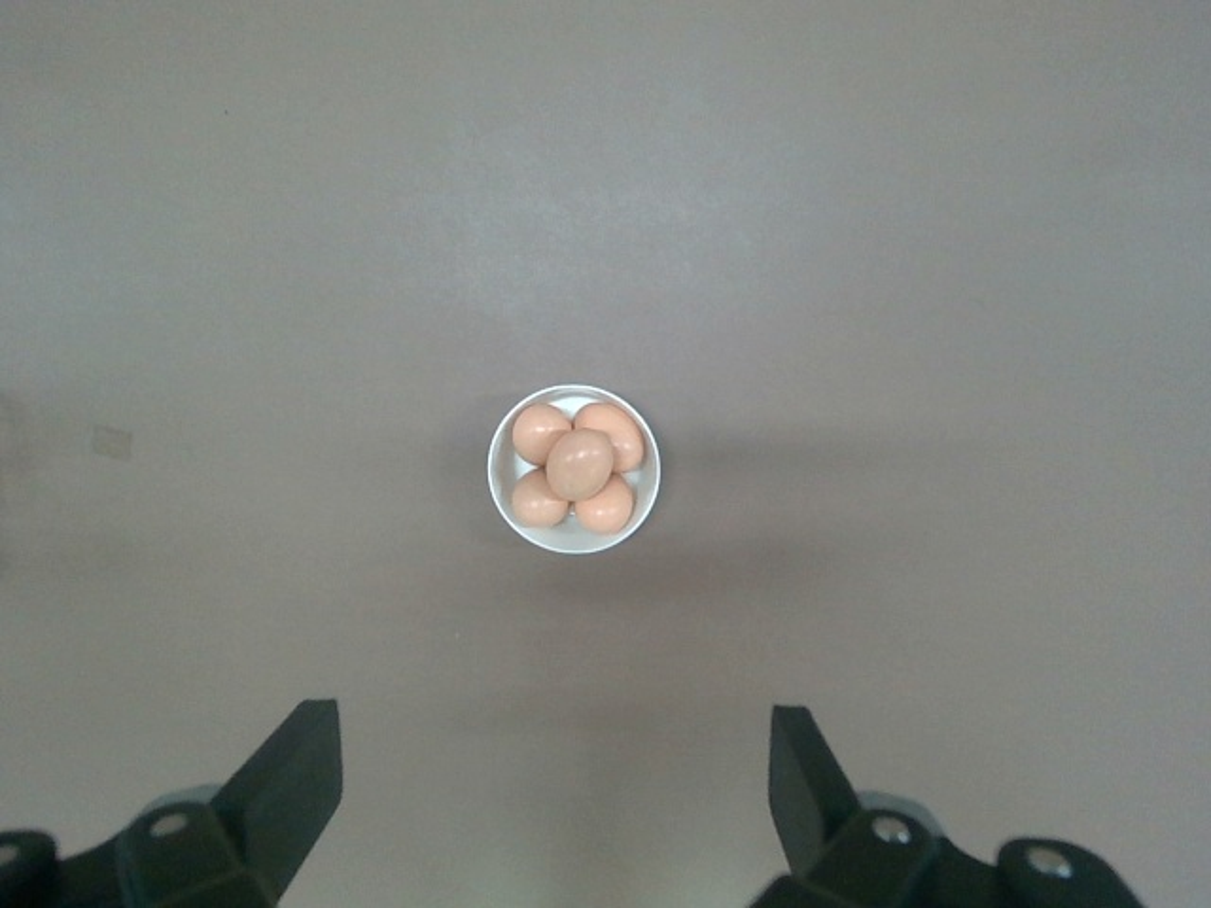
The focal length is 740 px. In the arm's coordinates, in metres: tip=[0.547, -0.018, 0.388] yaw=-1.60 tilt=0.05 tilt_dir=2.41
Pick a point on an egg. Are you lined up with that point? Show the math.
Egg: at (578, 464)
Going straight down, the gripper lands at: (606, 464)
Gap right in the image ≈ -0.020 m
Gap up in the image ≈ 0.000 m
Image right, in the arm's axes = (cos(yaw), sin(yaw)) = (cos(-1.60), sin(-1.60)) = (-0.029, -1.000)
Image up, in the arm's axes = (-sin(yaw), cos(yaw)) = (1.000, -0.029)
Move = gap right * image right + gap up * image up = -0.020 * (-0.029, -1.000) + 0.000 * (1.000, -0.029) = (0.001, 0.020) m
Goal = tip + move = (0.547, -0.018) + (0.001, 0.020) = (0.548, 0.002) m
Distance to move = sqrt(0.001^2 + 0.020^2) = 0.02002 m
Lined up (within 0.02 m)? 0.02002 >= 0.02, so no
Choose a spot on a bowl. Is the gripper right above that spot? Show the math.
Bowl: at (570, 538)
Going straight down, the gripper lands at: (606, 464)
Gap right in the image ≈ -0.027 m
Gap up in the image ≈ -0.056 m
Image right, in the arm's axes = (cos(yaw), sin(yaw)) = (cos(-1.60), sin(-1.60)) = (-0.029, -1.000)
Image up, in the arm's axes = (-sin(yaw), cos(yaw)) = (1.000, -0.029)
Move = gap right * image right + gap up * image up = -0.027 * (-0.029, -1.000) + (-0.056) * (1.000, -0.029) = (-0.055, 0.029) m
Goal = tip + move = (0.547, -0.018) + (-0.055, 0.029) = (0.492, 0.011) m
Distance to move = sqrt((-0.055)^2 + 0.029^2) = 0.062 m
Lined up (within 0.02 m)? 0.062 >= 0.02, so no
